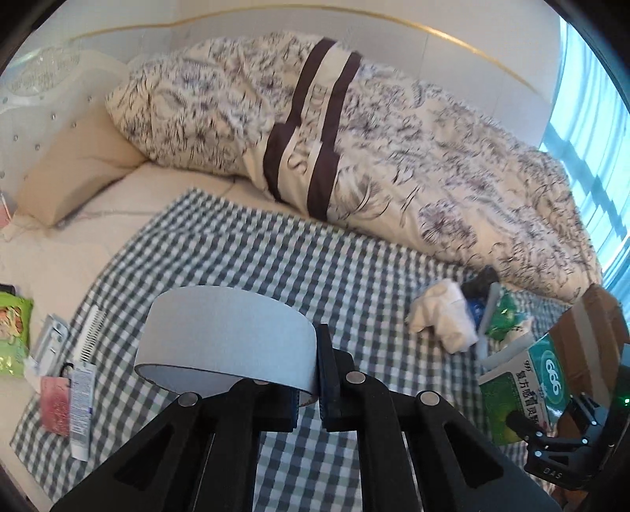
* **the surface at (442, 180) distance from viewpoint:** 0.41 m.
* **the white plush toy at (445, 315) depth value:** 0.25 m.
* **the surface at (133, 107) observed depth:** 0.38 m.
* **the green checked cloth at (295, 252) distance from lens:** 0.35 m.
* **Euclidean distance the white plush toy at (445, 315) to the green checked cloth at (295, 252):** 0.22 m.
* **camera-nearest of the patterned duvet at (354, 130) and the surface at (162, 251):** The surface at (162, 251).
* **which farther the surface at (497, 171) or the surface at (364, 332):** The surface at (497, 171).
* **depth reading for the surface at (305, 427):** 0.19 m.
